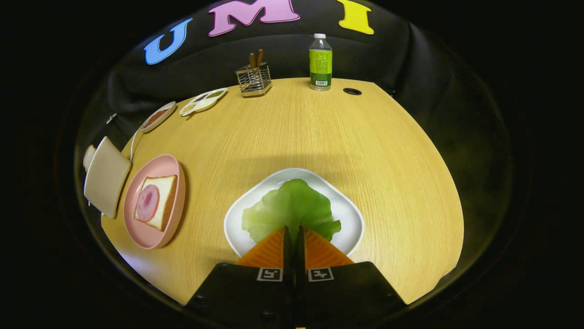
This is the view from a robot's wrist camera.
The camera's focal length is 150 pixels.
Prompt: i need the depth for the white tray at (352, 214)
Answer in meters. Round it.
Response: Roughly 0.16 m.

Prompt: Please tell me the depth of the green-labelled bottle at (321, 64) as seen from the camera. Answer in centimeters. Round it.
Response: Depth: 29 cm.

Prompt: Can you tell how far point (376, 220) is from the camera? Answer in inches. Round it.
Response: Maybe 6 in.

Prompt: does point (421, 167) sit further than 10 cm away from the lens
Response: Yes

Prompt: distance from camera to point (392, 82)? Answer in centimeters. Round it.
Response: Approximately 53 cm.

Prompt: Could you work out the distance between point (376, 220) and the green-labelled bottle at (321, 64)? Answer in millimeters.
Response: Just about 416 mm.

